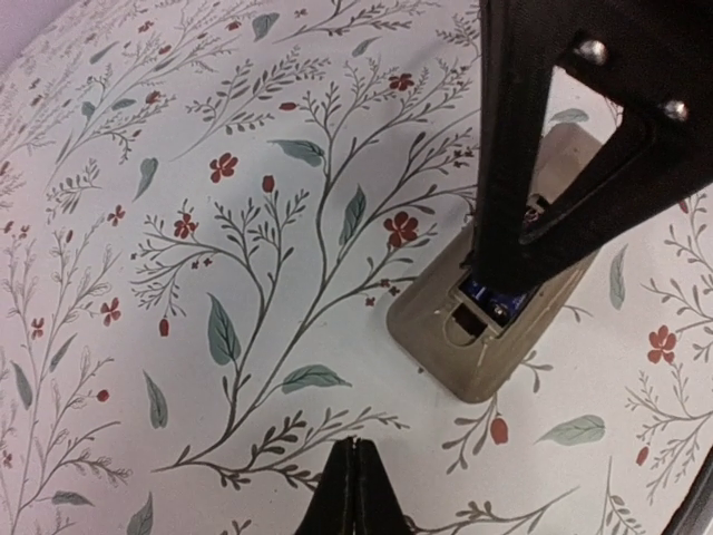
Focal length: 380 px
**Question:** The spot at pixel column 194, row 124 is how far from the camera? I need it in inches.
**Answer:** Depth: 7.7 in.

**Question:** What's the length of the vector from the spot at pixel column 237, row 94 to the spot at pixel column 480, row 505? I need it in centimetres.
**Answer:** Around 23.6 cm, point to point.

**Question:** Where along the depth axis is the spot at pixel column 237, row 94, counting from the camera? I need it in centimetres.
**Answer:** The depth is 19.9 cm.

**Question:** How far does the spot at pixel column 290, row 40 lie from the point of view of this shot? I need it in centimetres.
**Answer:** 21.2 cm, roughly.

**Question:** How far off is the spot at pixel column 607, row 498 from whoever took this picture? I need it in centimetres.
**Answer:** The depth is 11.1 cm.

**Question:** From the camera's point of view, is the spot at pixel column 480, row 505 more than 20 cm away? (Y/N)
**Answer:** N

